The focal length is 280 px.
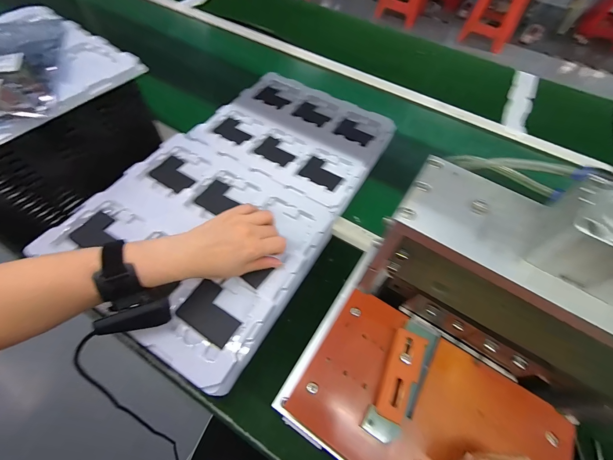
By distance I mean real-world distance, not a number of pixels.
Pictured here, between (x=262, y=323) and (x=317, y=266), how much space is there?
0.458ft

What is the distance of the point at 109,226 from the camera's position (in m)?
0.40

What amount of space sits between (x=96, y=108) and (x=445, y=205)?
19.84 inches

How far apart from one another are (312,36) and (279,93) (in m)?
0.67

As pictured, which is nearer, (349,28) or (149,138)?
(149,138)

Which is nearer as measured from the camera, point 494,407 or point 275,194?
point 494,407

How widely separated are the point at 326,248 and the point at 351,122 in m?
0.29

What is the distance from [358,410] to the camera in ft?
0.84

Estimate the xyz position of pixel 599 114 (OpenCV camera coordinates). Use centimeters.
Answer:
(78.2, -30.9, 74.9)

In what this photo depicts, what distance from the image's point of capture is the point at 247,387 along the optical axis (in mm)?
360

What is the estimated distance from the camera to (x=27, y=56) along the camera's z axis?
39.5 centimetres

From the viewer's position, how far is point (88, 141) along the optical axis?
46.3 cm

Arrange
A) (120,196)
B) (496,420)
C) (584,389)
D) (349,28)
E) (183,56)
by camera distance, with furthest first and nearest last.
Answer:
(183,56) > (349,28) > (120,196) > (496,420) > (584,389)

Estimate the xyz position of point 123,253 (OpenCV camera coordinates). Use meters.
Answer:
(-0.185, 0.024, 0.284)

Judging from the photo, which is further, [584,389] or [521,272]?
[584,389]

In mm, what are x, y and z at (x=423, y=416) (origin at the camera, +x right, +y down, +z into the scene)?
(108, 171, 258)

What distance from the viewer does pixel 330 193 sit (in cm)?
47.9

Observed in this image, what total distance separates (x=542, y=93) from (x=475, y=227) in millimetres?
990

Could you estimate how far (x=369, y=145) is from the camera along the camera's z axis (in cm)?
54.8

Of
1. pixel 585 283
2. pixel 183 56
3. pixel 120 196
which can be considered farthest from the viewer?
pixel 183 56

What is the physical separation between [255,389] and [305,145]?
0.41 metres

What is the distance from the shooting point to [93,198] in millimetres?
413

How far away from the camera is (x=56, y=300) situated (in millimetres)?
266
